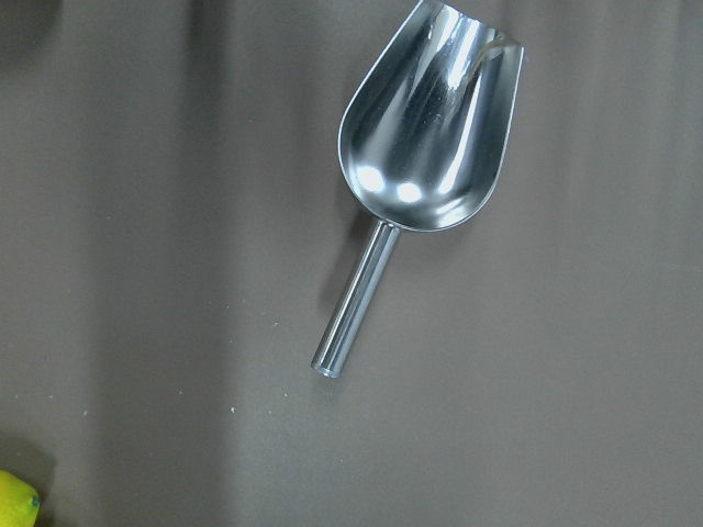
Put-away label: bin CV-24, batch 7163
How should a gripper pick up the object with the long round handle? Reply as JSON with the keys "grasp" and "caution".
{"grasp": "close the fingers across the middle of the handle", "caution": "grip firmly, since the smooth surface may slip or turn"}
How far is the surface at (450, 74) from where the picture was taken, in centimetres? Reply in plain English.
Estimated at 30.5 centimeters.
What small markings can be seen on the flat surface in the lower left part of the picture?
Scattered pale specks
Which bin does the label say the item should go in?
Bin CV-24
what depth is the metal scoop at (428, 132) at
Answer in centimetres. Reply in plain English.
Depth: 30.4 centimeters.
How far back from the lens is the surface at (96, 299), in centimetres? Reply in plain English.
Approximately 32.9 centimeters.
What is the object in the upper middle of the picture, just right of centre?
It is a scoop.
